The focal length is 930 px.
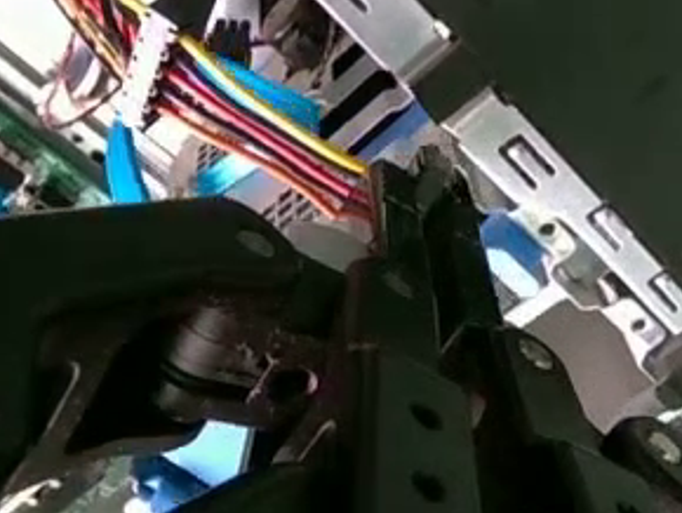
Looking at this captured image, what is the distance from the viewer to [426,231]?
0.514 ft

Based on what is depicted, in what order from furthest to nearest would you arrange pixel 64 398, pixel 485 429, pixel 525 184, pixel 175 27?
pixel 525 184 > pixel 175 27 > pixel 485 429 > pixel 64 398

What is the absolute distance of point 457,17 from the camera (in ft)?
0.498

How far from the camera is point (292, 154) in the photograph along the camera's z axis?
0.166 meters

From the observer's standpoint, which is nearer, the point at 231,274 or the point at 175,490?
the point at 231,274

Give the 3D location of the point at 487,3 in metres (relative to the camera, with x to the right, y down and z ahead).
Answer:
(0.024, -0.040, 0.151)

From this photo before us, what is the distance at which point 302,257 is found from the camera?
12.2cm

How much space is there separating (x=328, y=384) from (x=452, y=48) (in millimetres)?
78

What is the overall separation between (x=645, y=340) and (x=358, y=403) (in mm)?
141

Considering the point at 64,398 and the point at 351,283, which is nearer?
the point at 64,398

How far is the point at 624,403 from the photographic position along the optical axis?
231mm

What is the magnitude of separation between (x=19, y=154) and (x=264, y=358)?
252 millimetres

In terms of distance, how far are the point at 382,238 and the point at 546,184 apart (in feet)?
0.175

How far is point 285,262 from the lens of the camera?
4.50 inches

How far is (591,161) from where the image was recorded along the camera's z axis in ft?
0.553

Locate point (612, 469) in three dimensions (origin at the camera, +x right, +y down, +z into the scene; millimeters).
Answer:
(29, 23, 100)

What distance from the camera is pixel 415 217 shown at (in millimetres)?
145

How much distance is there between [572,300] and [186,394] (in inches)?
4.77

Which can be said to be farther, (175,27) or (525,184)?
(525,184)

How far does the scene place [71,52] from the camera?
32.4 cm

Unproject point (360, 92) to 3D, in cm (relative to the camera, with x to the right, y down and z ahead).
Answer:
(0.6, -4.5, 25.8)

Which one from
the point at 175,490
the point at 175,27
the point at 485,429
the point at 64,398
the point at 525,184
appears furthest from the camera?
the point at 175,490

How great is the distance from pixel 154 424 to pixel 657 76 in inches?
4.12
